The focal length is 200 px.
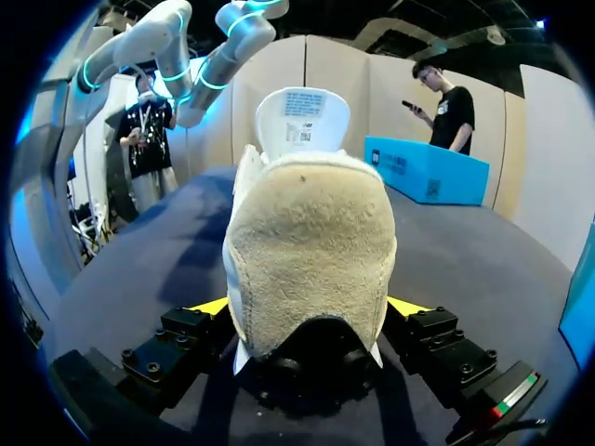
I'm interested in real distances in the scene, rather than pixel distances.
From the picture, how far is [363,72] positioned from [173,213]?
79.12 inches

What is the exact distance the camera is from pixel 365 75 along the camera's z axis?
4.690 ft

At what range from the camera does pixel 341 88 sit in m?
1.409

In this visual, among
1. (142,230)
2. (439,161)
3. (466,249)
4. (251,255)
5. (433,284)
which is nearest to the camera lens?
(251,255)

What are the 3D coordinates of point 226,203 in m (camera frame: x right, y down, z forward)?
(-0.169, -0.050, 0.368)

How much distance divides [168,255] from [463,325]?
333 millimetres

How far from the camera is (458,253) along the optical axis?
22.2 cm

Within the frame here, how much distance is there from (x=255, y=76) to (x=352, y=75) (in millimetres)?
912

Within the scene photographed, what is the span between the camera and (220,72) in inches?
14.13

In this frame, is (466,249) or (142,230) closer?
(466,249)

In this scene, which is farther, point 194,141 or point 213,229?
point 194,141

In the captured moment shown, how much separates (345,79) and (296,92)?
1.804 m

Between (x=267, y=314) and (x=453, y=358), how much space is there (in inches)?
2.57

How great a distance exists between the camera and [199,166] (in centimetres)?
168.7

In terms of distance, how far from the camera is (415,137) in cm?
160.5

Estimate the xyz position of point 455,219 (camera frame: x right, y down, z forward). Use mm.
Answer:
(307, -19, 332)

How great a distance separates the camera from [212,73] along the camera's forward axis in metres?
0.355

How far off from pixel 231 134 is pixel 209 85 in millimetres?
1506

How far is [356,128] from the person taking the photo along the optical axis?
1647 millimetres

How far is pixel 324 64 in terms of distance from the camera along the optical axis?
1249mm

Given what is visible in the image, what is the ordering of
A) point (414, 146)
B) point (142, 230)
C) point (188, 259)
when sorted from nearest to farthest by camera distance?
point (188, 259), point (142, 230), point (414, 146)

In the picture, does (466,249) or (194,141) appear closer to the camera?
(466,249)

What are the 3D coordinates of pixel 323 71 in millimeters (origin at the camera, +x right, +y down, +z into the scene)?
(119, -1357, 1277)
